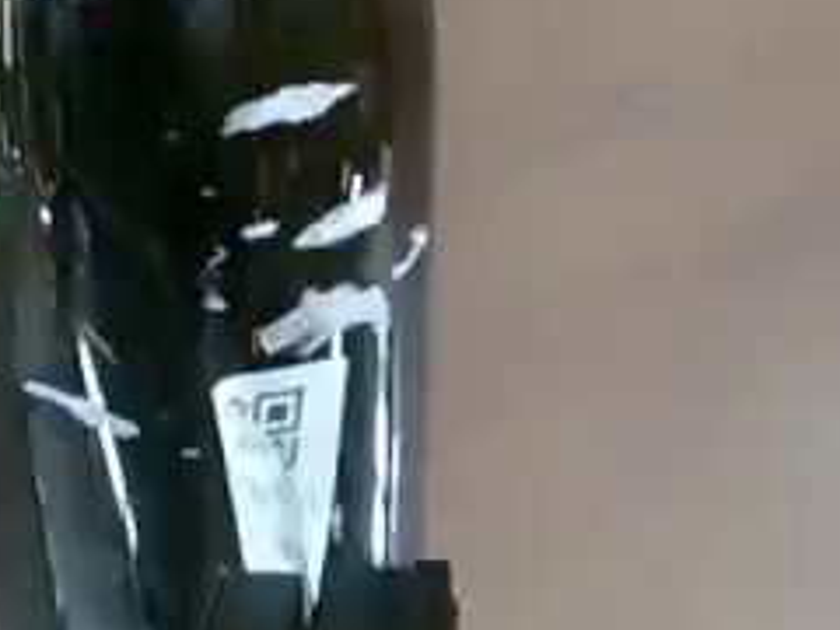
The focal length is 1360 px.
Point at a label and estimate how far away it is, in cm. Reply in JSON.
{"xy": [278, 414], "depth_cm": 20.1}
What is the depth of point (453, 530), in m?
0.35
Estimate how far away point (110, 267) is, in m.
0.19
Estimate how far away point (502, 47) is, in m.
0.29
